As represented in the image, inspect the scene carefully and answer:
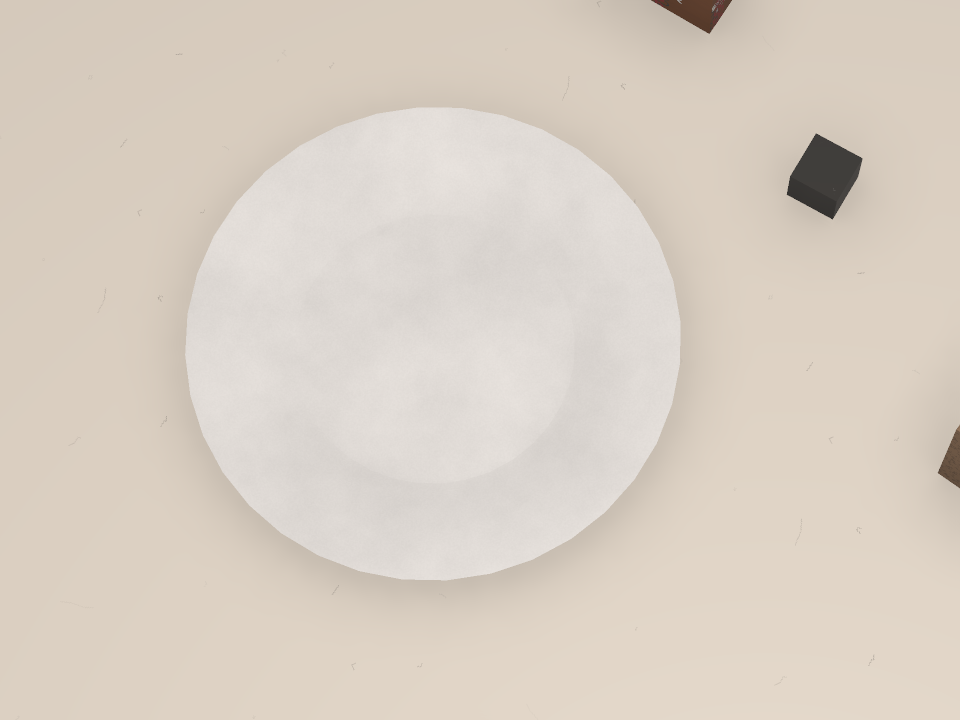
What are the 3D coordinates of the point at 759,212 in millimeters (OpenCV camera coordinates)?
(128, -68, 1420)

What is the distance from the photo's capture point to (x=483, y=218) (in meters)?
1.418

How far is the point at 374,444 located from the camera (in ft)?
4.557

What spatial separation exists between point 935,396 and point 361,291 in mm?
264

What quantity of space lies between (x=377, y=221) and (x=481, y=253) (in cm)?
5.0

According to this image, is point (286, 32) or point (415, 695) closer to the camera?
point (415, 695)

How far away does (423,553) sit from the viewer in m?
1.362

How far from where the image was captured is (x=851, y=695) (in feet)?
4.440

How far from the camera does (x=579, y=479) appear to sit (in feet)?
4.501

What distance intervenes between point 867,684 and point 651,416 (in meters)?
0.151

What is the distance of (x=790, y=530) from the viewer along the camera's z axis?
1376 millimetres

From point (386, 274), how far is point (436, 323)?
0.108 feet

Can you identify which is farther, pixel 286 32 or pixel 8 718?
pixel 286 32

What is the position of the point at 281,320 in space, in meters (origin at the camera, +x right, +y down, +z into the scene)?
(-0.090, -0.018, 1.405)

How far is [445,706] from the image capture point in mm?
1357

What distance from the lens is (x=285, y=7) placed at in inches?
57.36
